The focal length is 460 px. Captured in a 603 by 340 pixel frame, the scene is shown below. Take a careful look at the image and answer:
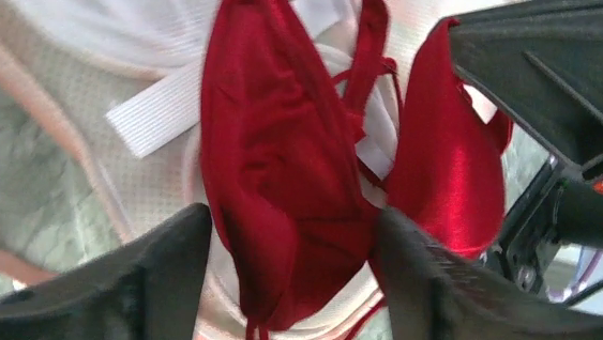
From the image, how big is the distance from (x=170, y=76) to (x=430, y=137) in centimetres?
11.4

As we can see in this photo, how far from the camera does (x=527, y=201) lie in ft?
1.391

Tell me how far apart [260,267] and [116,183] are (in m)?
0.096

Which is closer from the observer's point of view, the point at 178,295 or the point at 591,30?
the point at 178,295

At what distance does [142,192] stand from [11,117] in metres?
0.060

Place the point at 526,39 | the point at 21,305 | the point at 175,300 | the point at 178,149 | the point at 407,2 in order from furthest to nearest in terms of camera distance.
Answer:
the point at 407,2 → the point at 178,149 → the point at 526,39 → the point at 175,300 → the point at 21,305

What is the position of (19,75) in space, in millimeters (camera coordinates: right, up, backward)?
(-101, 34, -167)

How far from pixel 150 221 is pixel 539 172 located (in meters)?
0.372

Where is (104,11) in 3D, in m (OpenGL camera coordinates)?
(-0.080, 0.064, -0.186)

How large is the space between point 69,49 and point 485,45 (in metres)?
0.156

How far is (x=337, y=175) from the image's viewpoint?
0.150 meters

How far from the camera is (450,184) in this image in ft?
0.545

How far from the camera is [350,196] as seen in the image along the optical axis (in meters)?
0.150

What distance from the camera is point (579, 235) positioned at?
0.418 metres

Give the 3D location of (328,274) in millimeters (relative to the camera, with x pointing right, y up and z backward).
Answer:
(9, -33, -149)

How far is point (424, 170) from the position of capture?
0.556 feet

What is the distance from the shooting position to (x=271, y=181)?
0.148 meters

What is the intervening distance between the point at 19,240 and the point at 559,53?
21.8 cm

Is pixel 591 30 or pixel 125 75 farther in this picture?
pixel 125 75

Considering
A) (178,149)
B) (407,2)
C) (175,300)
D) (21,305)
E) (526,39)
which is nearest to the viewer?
(21,305)

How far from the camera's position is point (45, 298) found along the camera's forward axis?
0.250 feet

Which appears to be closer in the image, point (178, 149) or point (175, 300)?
point (175, 300)

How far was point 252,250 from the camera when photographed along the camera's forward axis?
0.144 m
